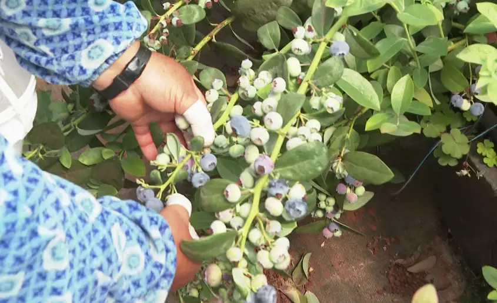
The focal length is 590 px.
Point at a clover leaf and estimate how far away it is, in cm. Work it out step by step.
Location: (454, 143)
Endpoints: (445, 133), (464, 154)
Size in the image = √((464 - 445)² + (154 - 133)²) = 28 px
Physical size ≈ 3.3 cm
Depth = focal length · physical size / size in the image = 590 · 3.3 / 28 = 69.5 cm
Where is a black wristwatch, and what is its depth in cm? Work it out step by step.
Location: (128, 74)
Endpoints: (106, 97), (149, 49)
Size in the image = √((149 - 106)² + (97 - 49)²) = 64 px
Physical size ≈ 6.8 cm
Depth = focal length · physical size / size in the image = 590 · 6.8 / 64 = 62.7 cm
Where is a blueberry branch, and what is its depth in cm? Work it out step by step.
Location: (286, 130)
Endpoints: (240, 264), (344, 15)
Size in the image = √((344 - 240)² + (264 - 15)²) = 270 px
Physical size ≈ 24.6 cm
Depth = focal length · physical size / size in the image = 590 · 24.6 / 270 = 53.8 cm
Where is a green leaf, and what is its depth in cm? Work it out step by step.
Location: (208, 246)
Endpoints: (183, 252), (237, 234)
Size in the image = √((237 - 183)² + (252 - 234)²) = 57 px
Physical size ≈ 4.9 cm
Depth = focal length · physical size / size in the image = 590 · 4.9 / 57 = 50.7 cm
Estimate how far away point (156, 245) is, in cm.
53.5
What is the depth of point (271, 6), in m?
0.662
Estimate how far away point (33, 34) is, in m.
0.595
